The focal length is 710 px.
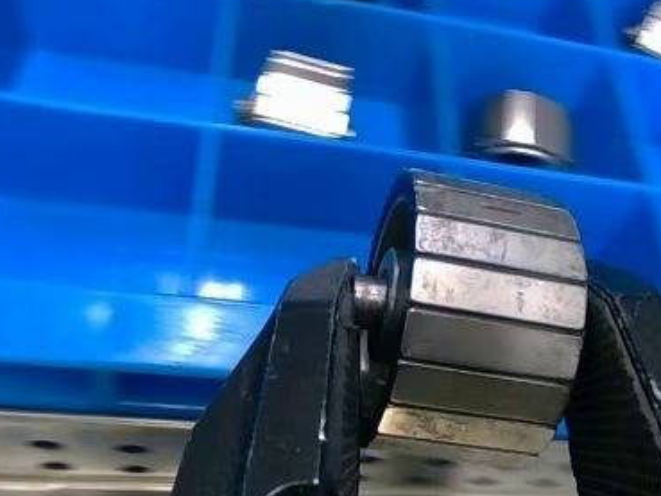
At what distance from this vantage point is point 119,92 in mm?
180

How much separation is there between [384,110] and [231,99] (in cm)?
4.5

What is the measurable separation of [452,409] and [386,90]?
0.124 metres

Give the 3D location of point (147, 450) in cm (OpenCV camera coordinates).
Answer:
(-3.3, 3.7, 13.3)

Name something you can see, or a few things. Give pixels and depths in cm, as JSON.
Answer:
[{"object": "metal rollers", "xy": [477, 312], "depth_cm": 7.8}]

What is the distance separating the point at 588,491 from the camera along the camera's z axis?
0.258 ft

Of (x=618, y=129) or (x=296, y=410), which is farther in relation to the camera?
(x=618, y=129)

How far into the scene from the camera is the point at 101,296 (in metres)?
0.104

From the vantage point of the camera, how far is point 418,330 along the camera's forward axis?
0.258ft

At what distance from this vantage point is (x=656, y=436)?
2.49 inches

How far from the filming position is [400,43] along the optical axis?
182mm

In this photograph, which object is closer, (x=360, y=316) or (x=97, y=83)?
(x=360, y=316)

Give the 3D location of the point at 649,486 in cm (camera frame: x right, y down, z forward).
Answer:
(2.9, 2.2, 6.4)

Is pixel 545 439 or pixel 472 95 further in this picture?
pixel 472 95

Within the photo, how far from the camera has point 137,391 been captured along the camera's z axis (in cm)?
11.7

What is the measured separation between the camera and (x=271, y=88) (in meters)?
0.160

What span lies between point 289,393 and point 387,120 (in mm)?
133
